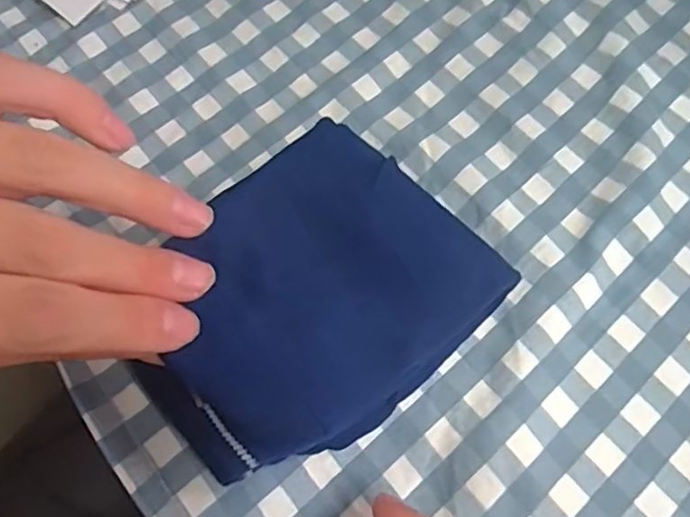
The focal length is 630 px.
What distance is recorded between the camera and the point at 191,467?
0.21 metres

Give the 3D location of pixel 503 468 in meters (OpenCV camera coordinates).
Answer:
(0.051, 0.067, 0.202)

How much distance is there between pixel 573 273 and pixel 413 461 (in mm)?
87

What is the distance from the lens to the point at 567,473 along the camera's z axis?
202mm

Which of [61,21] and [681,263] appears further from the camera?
[61,21]

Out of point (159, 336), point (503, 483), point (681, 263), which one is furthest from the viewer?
point (681, 263)

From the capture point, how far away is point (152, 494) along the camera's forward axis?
0.20m

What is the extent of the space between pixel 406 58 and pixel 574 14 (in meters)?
0.08

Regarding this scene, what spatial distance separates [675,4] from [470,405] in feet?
0.66

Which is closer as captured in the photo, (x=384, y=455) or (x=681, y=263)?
(x=384, y=455)

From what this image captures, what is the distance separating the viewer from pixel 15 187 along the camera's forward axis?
0.16m

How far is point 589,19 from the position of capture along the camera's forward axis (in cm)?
27.3

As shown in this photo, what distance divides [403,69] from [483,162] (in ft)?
0.19

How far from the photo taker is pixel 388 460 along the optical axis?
0.671 ft

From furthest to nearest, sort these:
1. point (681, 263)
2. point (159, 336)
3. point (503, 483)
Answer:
1. point (681, 263)
2. point (503, 483)
3. point (159, 336)

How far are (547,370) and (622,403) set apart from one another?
0.03 metres

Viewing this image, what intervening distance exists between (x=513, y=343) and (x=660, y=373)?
5.0 cm

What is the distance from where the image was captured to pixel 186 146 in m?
0.25

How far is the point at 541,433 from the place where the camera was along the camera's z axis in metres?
0.21

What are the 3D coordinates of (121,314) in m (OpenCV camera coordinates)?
(-0.059, 0.015, 0.166)

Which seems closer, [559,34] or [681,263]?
[681,263]

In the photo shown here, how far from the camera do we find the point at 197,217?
0.18 metres

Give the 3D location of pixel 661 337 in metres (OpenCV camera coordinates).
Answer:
(0.110, 0.027, 0.218)
